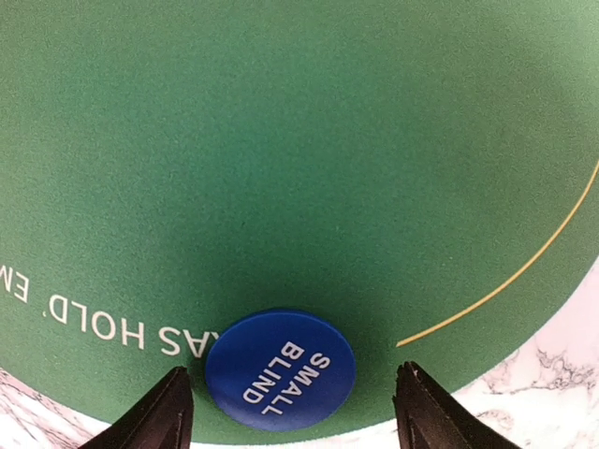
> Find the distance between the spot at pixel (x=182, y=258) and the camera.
roughly 90 millimeters
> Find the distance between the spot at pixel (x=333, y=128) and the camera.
roughly 88 millimeters
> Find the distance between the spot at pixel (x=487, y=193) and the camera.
roughly 96 millimeters
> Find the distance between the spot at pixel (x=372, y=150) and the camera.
roughly 90 millimeters
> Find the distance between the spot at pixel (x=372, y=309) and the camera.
roughly 98 millimeters
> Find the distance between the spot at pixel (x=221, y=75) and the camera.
roughly 83 millimeters
